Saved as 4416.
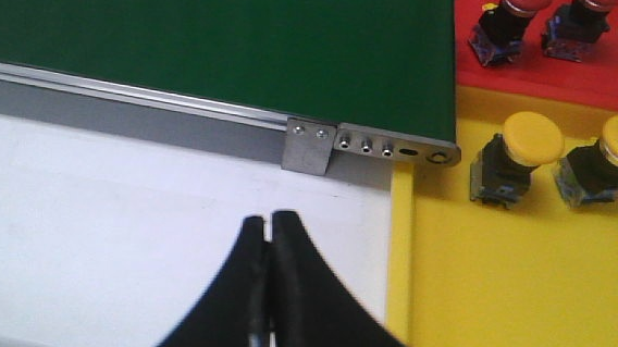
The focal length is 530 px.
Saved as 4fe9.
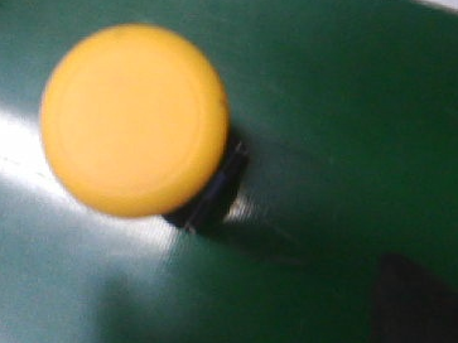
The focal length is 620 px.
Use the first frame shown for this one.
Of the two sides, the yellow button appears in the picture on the right.
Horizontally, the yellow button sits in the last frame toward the left.
